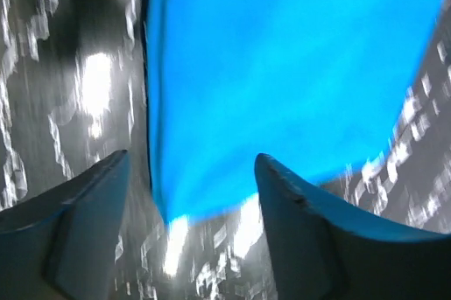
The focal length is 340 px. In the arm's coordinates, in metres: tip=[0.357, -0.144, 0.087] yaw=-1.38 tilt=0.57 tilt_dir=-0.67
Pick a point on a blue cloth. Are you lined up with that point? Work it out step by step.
Blue cloth: pixel (284, 55)
Where the gripper would land: (139, 92)
Error right in the image ≈ 0.097 m
Error up in the image ≈ 0.015 m
Image right, in the arm's axes = (cos(yaw), sin(yaw)) = (cos(-1.38), sin(-1.38)) = (0.190, -0.982)
Image up, in the arm's axes = (-sin(yaw), cos(yaw)) = (0.982, 0.190)
Move = error right · image right + error up · image up = 0.097 · (0.190, -0.982) + 0.015 · (0.982, 0.190) = (0.033, -0.092) m
Target = tip + move = (0.357, -0.144) + (0.033, -0.092) = (0.390, -0.236) m
Distance to move = √(0.033² + (-0.092)²) = 0.098 m
Lined up (within 0.02 m)? 0.098 ≥ 0.02, so no
